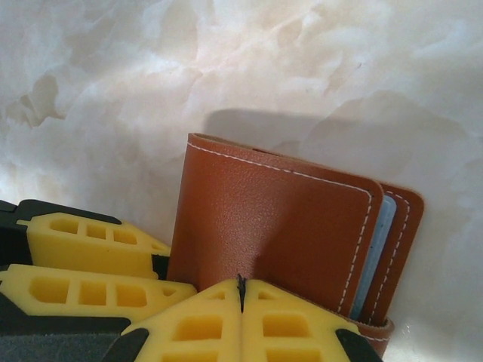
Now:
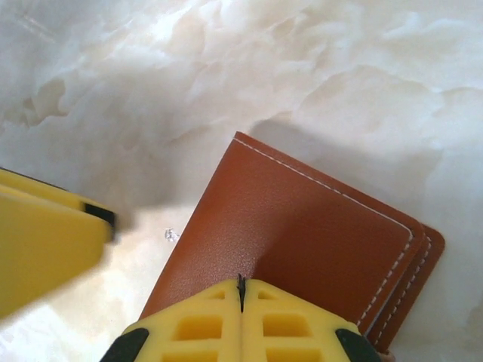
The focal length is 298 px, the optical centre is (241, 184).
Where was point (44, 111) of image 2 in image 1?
[42, 111]
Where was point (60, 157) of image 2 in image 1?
[66, 163]
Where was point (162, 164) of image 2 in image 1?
[164, 183]
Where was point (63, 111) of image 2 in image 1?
[60, 114]
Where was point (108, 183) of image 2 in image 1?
[114, 196]
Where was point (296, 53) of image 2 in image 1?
[305, 68]
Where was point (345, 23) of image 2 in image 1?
[367, 30]
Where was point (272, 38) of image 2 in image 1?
[277, 45]
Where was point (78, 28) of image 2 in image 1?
[59, 12]
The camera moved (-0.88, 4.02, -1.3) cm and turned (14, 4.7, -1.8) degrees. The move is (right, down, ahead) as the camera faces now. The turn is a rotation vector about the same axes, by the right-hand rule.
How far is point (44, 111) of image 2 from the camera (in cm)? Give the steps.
Match in image 1: (42, 111)
Lens distortion: small
Without the rotation = (42, 111) rotated by (-14, -4.7, 1.8) degrees = (13, 176)
Shift in y = 176 − 111 = 65 px
Pixels from centre = 176 − 184 = -8 px
Depth = (focal length × move down − pixels from centre × move ahead) ÷ shift = (298 × 4.02 − (-8) × (-1.3)) ÷ 65 = (1197.96 − 10.4) ÷ 65 = 1187.56 ÷ 65 = 18.3 cm
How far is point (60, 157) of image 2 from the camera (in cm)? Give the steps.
Match in image 1: (66, 163)
Lens distortion: small
Without the rotation = (66, 163) rotated by (-14, -4.7, 1.8) degrees = (29, 231)
Shift in y = 231 − 157 = 74 px
Pixels from centre = 231 − 184 = 47 px
Depth = (focal length × move down − pixels from centre × move ahead) ÷ shift = (298 × 4.02 − 47 × (-1.3)) ÷ 74 = (1197.96 − (-61.1)) ÷ 74 = 1259.06 ÷ 74 = 17.0 cm
